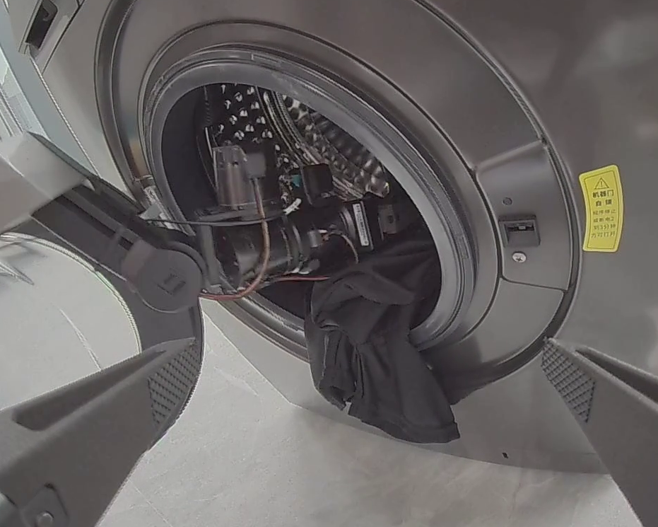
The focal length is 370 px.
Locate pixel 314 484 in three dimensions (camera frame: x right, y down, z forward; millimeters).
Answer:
(-30, 384, 619)

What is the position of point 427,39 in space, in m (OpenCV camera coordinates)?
(0.043, -0.097, 0.138)

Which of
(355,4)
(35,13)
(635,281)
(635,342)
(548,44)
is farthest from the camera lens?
(35,13)

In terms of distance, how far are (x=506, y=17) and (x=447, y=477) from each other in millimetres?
606

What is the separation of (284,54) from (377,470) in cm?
62.1

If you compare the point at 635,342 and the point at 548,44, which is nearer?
the point at 548,44

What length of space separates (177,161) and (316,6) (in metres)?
0.25

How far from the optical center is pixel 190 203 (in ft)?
1.29

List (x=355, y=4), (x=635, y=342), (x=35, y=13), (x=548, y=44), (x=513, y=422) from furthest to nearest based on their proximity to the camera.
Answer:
(x=513, y=422), (x=35, y=13), (x=635, y=342), (x=355, y=4), (x=548, y=44)

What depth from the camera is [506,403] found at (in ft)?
1.13

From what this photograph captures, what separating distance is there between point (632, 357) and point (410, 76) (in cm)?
25.1

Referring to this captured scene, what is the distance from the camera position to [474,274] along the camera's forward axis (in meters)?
0.24

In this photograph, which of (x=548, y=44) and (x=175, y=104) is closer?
(x=548, y=44)

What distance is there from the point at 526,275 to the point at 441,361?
0.15 meters

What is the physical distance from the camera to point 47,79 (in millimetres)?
351

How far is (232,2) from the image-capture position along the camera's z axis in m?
0.17

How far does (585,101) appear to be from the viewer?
120mm

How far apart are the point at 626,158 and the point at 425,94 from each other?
0.10m

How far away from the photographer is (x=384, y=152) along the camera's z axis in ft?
0.65

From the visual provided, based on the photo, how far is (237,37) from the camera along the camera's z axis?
19.0 centimetres

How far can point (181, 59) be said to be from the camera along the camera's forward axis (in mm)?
222

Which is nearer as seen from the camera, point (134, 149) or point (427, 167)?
point (427, 167)

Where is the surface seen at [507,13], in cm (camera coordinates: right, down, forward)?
(7.0, -9.4, 11.0)
